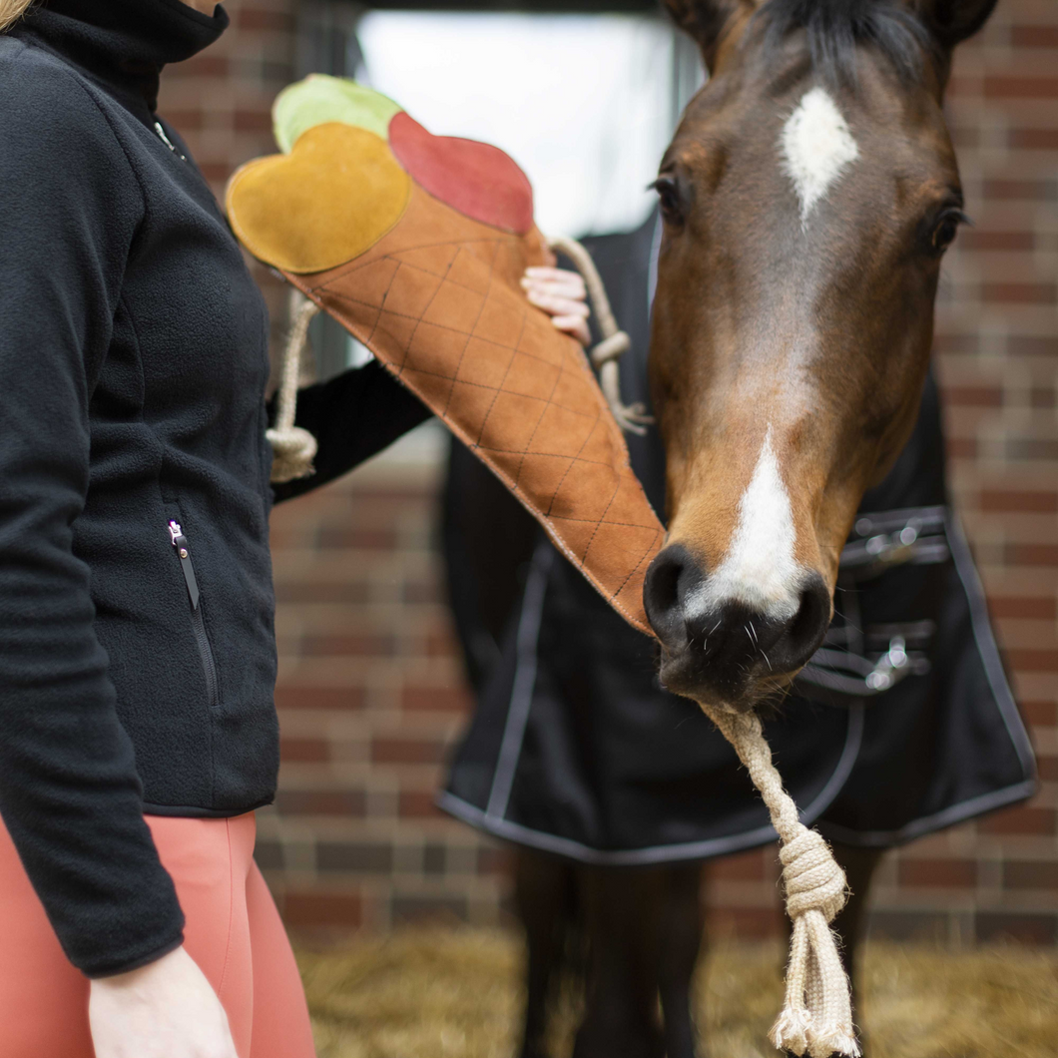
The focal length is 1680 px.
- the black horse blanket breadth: 0.65 m
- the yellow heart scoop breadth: 0.15 m
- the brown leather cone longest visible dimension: 0.41 m
